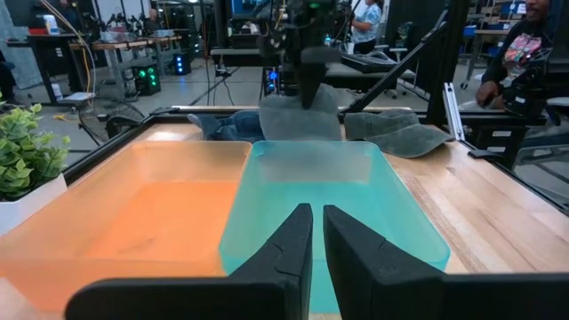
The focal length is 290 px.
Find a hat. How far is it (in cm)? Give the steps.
Position in the image: (392, 129)
Edge pixels: (348, 114), (437, 145)
Apparent size = sqrt((437 - 348)^2 + (145 - 114)^2) = 94 px
Physical size: about 20.3 cm
Distance = focal length * physical size / apparent size = 290 * 20.3 / 94 = 62.6 cm
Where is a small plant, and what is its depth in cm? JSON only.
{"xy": [32, 161], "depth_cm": 31.3}
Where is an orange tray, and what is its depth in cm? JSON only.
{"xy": [133, 225], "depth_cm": 37.1}
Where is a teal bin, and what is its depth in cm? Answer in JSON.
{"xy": [318, 173], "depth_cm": 46.9}
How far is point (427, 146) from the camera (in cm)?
56.1
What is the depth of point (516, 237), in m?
0.347
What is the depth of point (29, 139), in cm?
30.6
